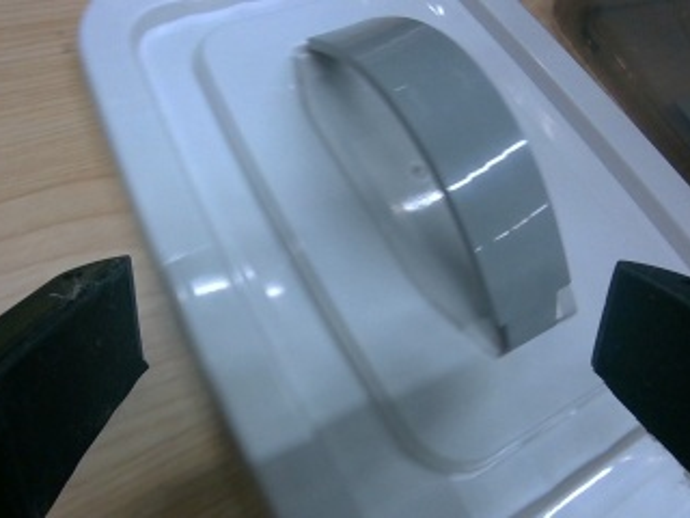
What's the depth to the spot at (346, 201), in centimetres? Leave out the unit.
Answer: 15.7
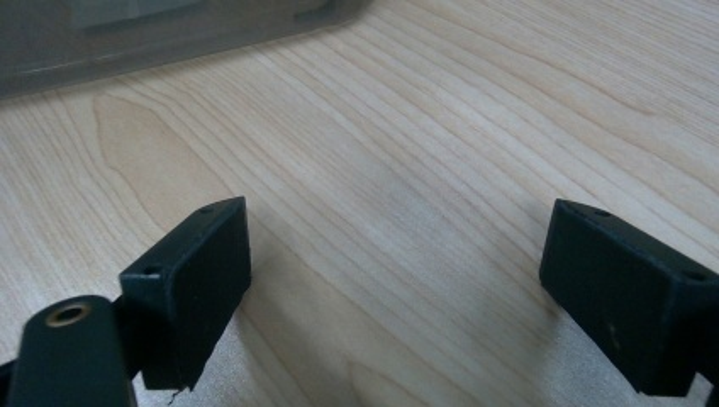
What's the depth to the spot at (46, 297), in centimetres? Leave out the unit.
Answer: 9.9
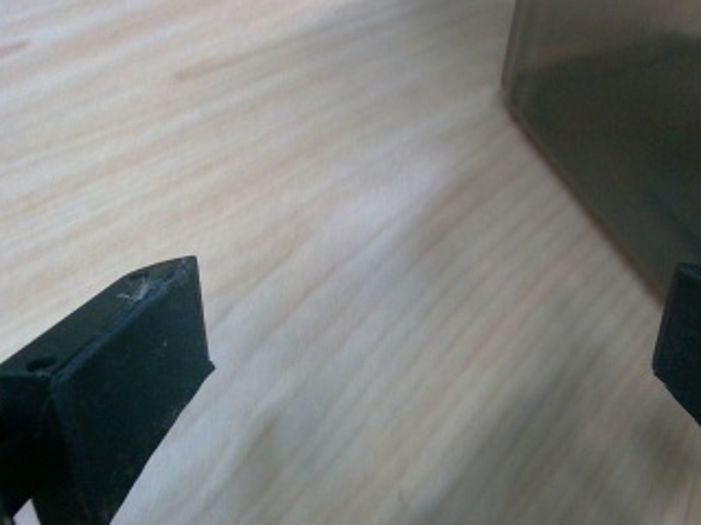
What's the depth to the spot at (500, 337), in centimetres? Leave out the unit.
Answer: 13.0
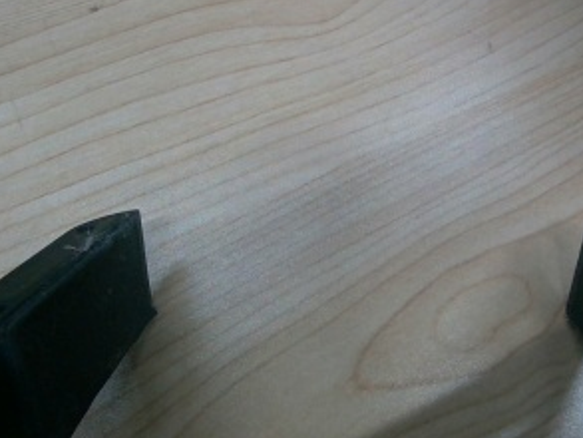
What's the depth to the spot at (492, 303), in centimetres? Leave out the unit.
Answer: 9.3
